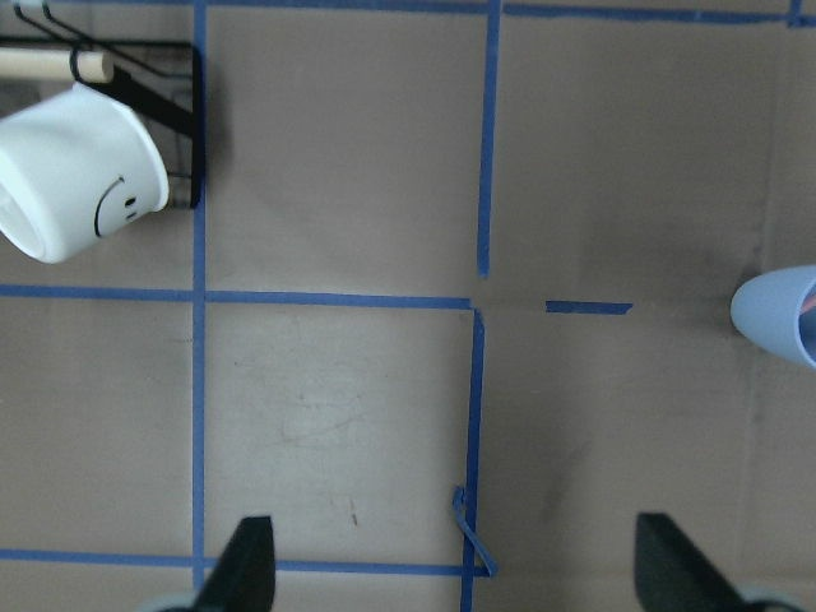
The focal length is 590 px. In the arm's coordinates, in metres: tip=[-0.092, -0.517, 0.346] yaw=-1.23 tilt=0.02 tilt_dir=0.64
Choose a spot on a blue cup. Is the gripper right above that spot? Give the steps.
Blue cup: pixel (772, 306)
Going straight down, the gripper lands at: (428, 340)
Offset right in the image ≈ 0.248 m
Offset up in the image ≈ 0.034 m
Image right, in the arm's axes = (cos(yaw), sin(yaw)) = (cos(-1.23), sin(-1.23)) = (0.334, -0.942)
Image up, in the arm's axes = (-sin(yaw), cos(yaw)) = (0.942, 0.334)
Move = offset right × image right + offset up × image up = 0.248 × (0.334, -0.942) + 0.034 × (0.942, 0.334) = (0.115, -0.222) m
Target = tip + move = (-0.092, -0.517) + (0.115, -0.222) = (0.023, -0.739) m
Length of the move = √(0.115² + (-0.222)²) = 0.250 m
Lined up (within 0.02 m)? 0.250 ≥ 0.02, so no
